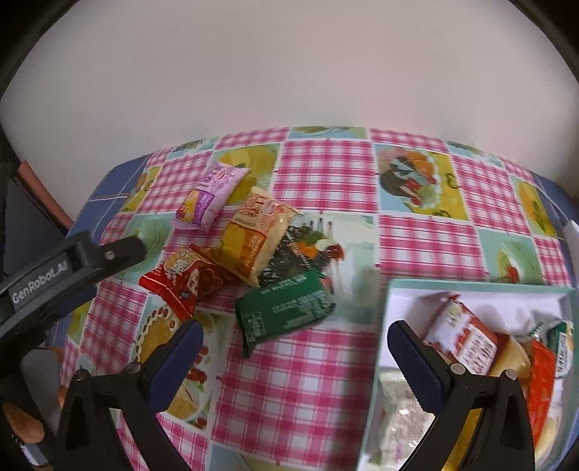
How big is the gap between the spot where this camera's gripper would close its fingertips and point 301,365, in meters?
0.061

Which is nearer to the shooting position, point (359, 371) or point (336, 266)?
point (359, 371)

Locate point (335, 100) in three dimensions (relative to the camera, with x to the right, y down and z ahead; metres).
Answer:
(0.061, -0.226, 0.265)

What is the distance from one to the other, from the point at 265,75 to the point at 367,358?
37.0cm

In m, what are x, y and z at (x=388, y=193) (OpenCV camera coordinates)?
(0.109, -0.070, 0.232)

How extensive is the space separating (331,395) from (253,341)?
0.242 ft

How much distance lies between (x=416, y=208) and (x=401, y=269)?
3.19 inches

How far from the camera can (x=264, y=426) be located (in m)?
0.139

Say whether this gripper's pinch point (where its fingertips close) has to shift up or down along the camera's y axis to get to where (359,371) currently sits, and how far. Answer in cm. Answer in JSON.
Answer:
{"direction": "down", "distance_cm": 5.5}

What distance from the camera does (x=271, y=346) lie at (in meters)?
0.174

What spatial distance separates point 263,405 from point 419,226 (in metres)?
0.225

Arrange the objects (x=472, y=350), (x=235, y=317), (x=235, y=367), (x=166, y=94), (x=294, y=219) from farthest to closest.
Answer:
(x=166, y=94) → (x=294, y=219) → (x=235, y=317) → (x=235, y=367) → (x=472, y=350)

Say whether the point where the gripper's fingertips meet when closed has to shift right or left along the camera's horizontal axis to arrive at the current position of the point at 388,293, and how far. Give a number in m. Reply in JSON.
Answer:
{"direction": "right", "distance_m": 0.067}

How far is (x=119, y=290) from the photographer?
0.749 feet

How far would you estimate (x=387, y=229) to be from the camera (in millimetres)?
212

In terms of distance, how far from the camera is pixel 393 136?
27.0cm

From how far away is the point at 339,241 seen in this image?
21.4cm

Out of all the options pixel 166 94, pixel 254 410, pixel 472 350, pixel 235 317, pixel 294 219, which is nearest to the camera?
pixel 472 350

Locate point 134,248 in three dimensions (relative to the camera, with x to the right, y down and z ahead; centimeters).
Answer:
(-10.1, -0.4, 11.5)

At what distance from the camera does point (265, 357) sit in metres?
0.170

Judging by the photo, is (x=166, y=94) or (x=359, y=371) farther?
(x=166, y=94)

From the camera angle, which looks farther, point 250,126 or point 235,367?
point 250,126

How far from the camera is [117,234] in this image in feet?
0.942

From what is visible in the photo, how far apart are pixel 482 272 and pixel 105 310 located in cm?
45.8

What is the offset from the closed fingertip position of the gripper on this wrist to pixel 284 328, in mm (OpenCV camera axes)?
(-8, 16, 26)

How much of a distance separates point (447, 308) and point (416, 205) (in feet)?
0.422

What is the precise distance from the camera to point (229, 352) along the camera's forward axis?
0.575ft
